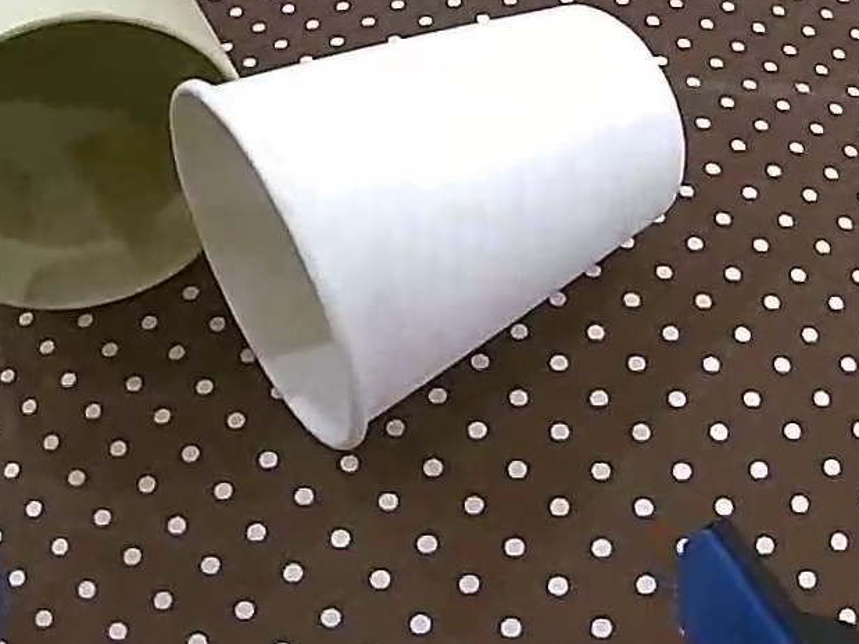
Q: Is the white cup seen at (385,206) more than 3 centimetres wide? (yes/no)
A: Yes.
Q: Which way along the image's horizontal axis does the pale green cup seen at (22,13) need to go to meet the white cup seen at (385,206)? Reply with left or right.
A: Right.
